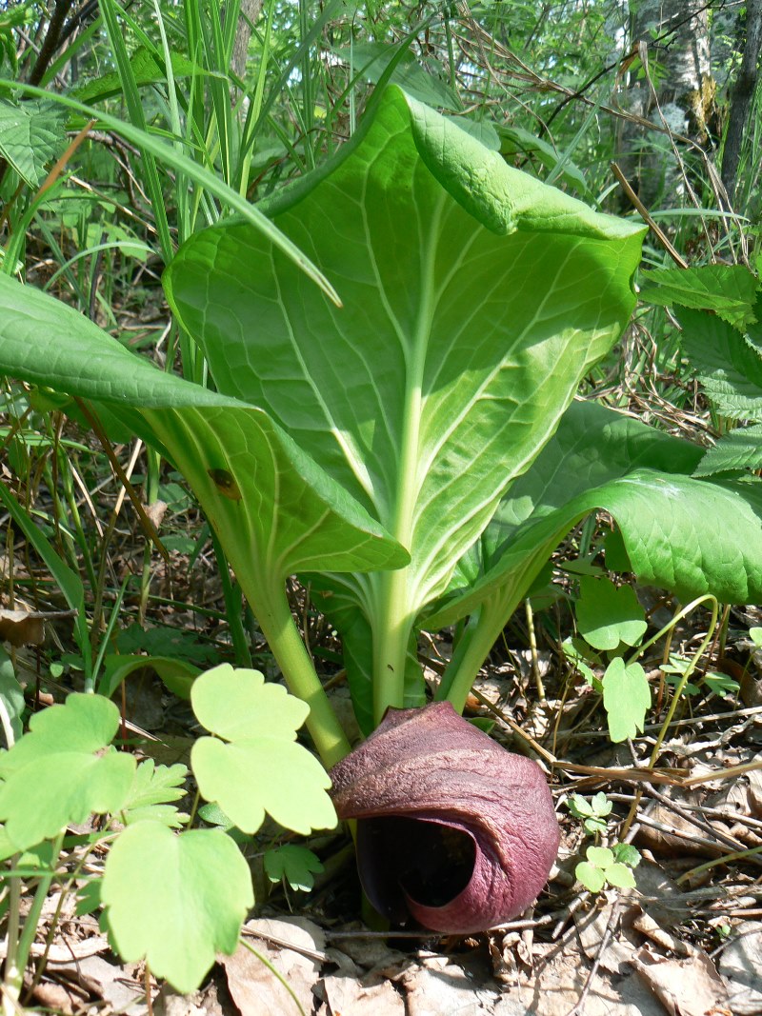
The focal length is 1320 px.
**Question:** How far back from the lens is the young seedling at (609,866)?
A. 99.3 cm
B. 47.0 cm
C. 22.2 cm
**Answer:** B. 47.0 cm

